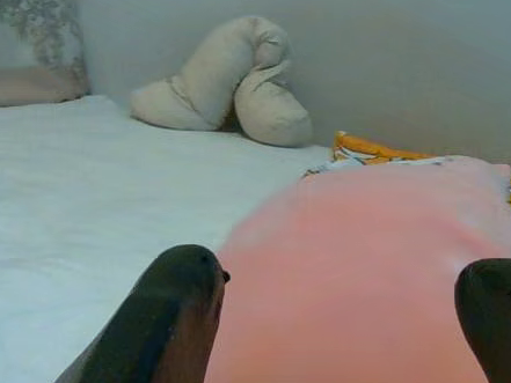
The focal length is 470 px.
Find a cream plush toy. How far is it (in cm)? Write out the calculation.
Location: (240, 65)
Endpoints: (219, 127), (237, 19)
Size in pixels = √((237 - 219)² + (127 - 19)²) = 109 px
True size ≈ 27.2 cm
Distance from the camera = focal length · true size / size in pixels = 470 · 27.2 / 109 = 117.3 cm
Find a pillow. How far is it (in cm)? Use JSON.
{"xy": [0, 14], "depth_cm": 111.1}
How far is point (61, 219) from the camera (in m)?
0.583
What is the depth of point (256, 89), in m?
1.179
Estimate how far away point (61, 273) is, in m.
0.466
